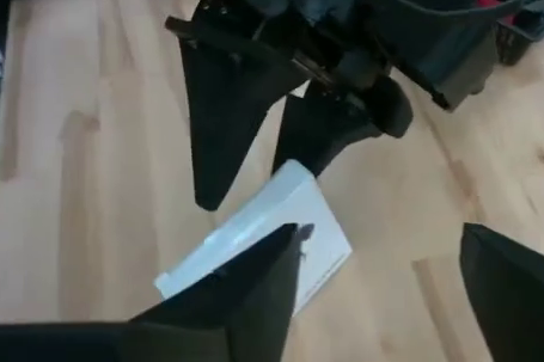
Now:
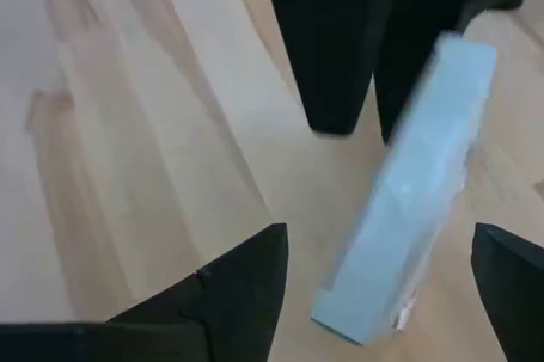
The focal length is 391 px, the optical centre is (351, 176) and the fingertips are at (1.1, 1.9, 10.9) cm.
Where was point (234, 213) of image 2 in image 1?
[192, 229]
